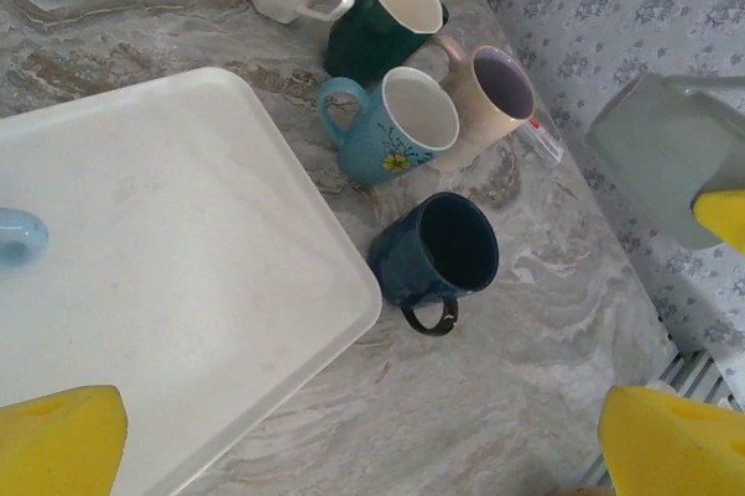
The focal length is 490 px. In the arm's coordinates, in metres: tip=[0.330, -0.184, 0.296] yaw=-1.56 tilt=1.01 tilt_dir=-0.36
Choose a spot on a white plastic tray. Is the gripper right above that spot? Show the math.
White plastic tray: at (198, 281)
Where the gripper would land: (144, 454)
Error right in the image: about 0.016 m
Error up in the image: about 0.120 m
Image right, in the arm's axes = (cos(yaw), sin(yaw)) = (cos(-1.56), sin(-1.56)) = (0.011, -1.000)
Image up, in the arm's axes = (-sin(yaw), cos(yaw)) = (1.000, 0.011)
Move = error right * image right + error up * image up = 0.016 * (0.011, -1.000) + 0.120 * (1.000, 0.011) = (0.120, -0.015) m
New position = tip + move = (0.330, -0.184) + (0.120, -0.015) = (0.450, -0.199) m
Length of the move = sqrt(0.120^2 + (-0.015)^2) = 0.121 m
Lined up (within 0.02 m)? 0.121 >= 0.02, so no
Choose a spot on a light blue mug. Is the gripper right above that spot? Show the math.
Light blue mug: at (394, 131)
Where the gripper would land: (144, 454)
Error right in the image: about 0.134 m
Error up in the image: about 0.240 m
Image right, in the arm's axes = (cos(yaw), sin(yaw)) = (cos(-1.56), sin(-1.56)) = (0.011, -1.000)
Image up, in the arm's axes = (-sin(yaw), cos(yaw)) = (1.000, 0.011)
Move = error right * image right + error up * image up = 0.134 * (0.011, -1.000) + 0.240 * (1.000, 0.011) = (0.241, -0.131) m
New position = tip + move = (0.330, -0.184) + (0.241, -0.131) = (0.571, -0.315) m
Length of the move = sqrt(0.241^2 + (-0.131)^2) = 0.274 m
Lined up (within 0.02 m)? 0.274 >= 0.02, so no
